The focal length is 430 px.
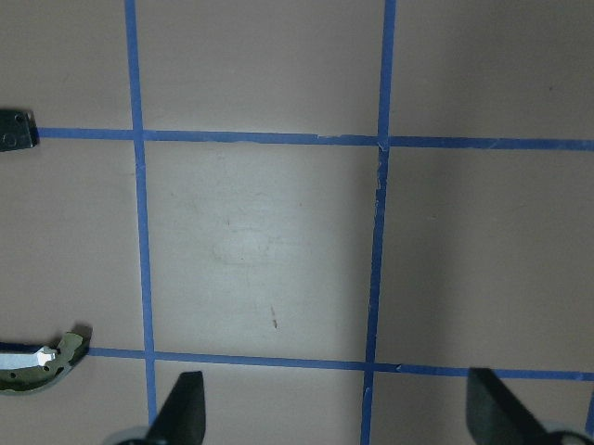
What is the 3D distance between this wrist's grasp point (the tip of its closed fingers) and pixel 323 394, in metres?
0.341

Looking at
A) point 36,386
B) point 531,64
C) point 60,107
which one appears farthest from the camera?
point 36,386

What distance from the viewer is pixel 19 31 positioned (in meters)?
0.412

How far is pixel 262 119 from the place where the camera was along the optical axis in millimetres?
416

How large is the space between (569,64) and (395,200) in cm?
19.7

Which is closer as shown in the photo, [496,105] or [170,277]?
[496,105]

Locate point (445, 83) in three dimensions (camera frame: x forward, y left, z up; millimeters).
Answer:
(399, -136, 130)

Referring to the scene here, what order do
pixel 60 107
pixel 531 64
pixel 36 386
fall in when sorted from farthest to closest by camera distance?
1. pixel 36 386
2. pixel 60 107
3. pixel 531 64

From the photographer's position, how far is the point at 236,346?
46.9cm

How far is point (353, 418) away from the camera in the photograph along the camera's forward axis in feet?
1.570

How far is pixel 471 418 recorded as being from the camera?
0.141 m

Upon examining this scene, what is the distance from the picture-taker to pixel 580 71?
0.390 m

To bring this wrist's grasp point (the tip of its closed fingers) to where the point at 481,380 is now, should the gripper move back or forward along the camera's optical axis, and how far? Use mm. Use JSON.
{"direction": "back", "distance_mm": 26}

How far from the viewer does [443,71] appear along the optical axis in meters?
0.397

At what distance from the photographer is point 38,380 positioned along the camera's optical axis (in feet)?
1.528

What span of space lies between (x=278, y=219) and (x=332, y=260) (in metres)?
0.070

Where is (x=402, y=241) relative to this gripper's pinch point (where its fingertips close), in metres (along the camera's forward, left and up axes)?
(0.273, -0.091, 0.040)

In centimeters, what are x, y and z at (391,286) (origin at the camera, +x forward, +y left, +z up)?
(44.4, -9.5, -6.4)

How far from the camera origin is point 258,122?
1.367ft

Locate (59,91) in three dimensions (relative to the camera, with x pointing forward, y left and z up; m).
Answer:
(0.422, 0.235, 0.131)

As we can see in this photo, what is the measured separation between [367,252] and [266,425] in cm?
23.1

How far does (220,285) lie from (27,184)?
0.737ft

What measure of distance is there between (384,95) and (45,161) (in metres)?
0.345

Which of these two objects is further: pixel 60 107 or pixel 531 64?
pixel 60 107

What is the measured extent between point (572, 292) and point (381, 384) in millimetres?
216

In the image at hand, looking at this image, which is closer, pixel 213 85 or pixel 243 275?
pixel 213 85

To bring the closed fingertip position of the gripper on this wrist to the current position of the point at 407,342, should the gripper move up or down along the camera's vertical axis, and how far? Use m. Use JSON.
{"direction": "down", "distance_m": 0.068}
